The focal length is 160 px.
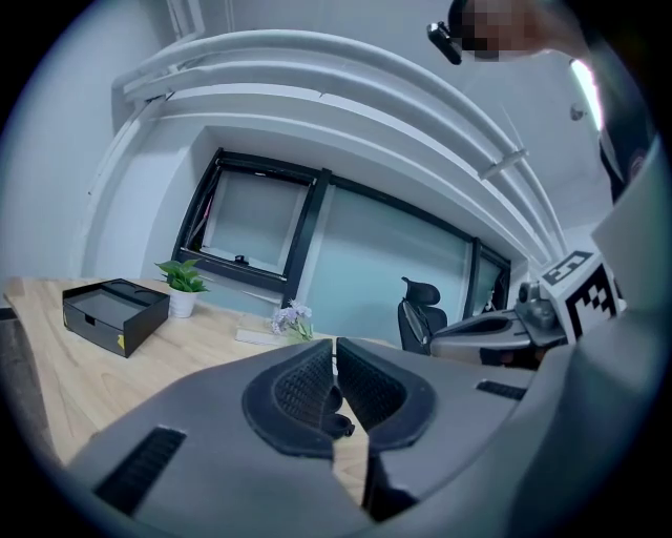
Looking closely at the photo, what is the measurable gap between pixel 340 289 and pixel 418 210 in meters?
0.977

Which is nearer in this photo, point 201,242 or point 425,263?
point 201,242

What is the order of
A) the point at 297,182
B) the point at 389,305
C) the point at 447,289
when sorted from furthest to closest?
the point at 447,289
the point at 389,305
the point at 297,182

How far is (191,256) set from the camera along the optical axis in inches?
35.04

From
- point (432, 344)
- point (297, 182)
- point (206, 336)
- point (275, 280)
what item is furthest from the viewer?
point (297, 182)

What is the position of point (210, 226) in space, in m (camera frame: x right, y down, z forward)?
(-1.006, -0.312, 1.072)

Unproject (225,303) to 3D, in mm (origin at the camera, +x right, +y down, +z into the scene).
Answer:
(-774, 272, 975)

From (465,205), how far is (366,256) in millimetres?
965

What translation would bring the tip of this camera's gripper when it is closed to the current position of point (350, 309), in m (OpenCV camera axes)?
(0.111, 0.288, 1.069)

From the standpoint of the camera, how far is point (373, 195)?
120.7cm

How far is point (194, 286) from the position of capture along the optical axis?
444 mm

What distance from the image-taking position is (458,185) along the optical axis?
40.90 inches

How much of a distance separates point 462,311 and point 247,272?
6.605 feet

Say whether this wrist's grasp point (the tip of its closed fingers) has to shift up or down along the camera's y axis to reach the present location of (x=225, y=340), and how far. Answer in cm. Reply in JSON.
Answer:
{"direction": "down", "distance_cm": 17.9}

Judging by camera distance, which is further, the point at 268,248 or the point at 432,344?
the point at 268,248

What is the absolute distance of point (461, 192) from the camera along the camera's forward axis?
106.0cm

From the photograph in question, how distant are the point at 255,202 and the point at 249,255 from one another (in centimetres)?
43.2

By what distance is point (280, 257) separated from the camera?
3.878 feet

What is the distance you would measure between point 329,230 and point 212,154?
44.06 inches

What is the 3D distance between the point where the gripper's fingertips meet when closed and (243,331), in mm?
473

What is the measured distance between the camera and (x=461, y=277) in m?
1.413

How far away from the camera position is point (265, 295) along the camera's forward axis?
1.024m

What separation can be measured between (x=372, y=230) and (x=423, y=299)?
65.2cm

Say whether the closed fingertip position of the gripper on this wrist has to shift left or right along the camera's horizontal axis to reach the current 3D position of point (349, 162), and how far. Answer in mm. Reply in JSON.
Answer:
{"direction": "right", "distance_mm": 91}

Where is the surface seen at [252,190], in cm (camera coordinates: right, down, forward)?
(-66.5, -60.2, 113.0)

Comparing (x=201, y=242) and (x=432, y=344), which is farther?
(x=201, y=242)

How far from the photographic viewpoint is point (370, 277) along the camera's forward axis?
47.97 inches
